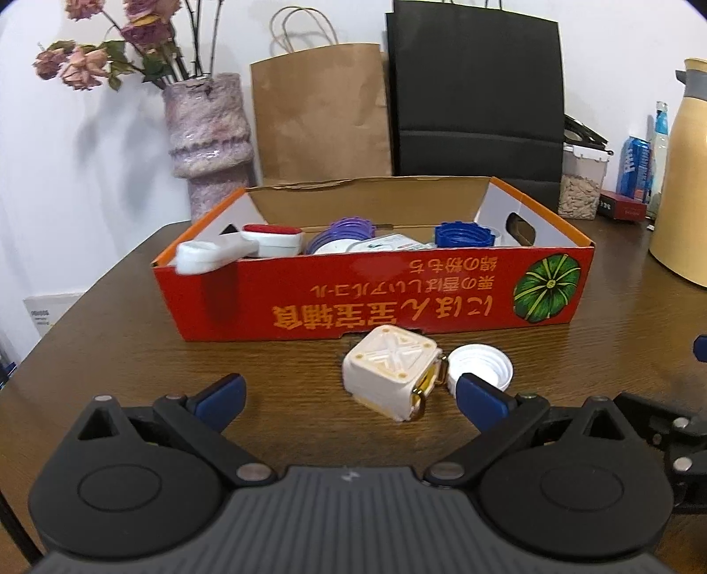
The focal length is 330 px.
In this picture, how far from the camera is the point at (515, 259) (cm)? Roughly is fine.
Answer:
It's 20 centimetres away.
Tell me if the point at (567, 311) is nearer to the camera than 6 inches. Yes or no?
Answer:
No
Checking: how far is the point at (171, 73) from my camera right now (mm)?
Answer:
349 millimetres from the camera.
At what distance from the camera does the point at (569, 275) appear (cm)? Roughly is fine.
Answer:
Around 21 centimetres.
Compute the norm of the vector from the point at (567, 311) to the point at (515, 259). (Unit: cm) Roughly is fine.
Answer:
approx 8 centimetres
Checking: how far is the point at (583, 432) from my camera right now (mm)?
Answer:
Somewhere near 67 millimetres.
